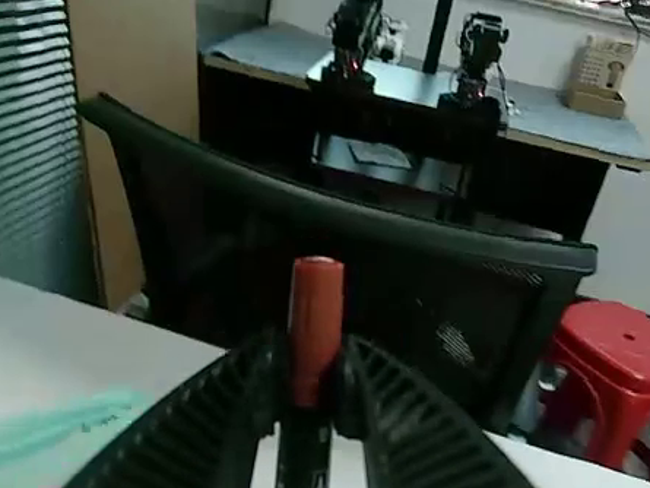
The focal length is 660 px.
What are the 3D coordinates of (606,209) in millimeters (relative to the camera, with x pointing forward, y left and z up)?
(2281, -976, 118)

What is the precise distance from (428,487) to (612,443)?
5.117 ft

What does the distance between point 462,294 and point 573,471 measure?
7.06 inches

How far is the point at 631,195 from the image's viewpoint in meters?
2.242

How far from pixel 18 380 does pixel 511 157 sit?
1.621 metres

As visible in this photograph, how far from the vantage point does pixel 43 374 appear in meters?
0.531

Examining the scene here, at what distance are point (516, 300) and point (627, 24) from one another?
1.787m

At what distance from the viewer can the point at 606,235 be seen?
2320mm

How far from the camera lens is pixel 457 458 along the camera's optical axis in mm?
96

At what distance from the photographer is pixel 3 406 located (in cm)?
49.6

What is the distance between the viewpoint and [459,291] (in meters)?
0.611

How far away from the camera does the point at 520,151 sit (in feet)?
6.182

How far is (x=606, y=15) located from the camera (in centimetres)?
206.1

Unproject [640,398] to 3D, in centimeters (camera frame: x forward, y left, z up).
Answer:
(139.3, -67.3, -32.9)

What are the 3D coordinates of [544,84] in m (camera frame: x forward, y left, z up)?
(2.197, -0.726, 0.530)

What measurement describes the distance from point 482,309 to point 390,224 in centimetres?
14.1

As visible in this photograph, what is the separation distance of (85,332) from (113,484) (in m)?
0.527

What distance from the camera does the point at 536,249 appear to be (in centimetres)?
57.3
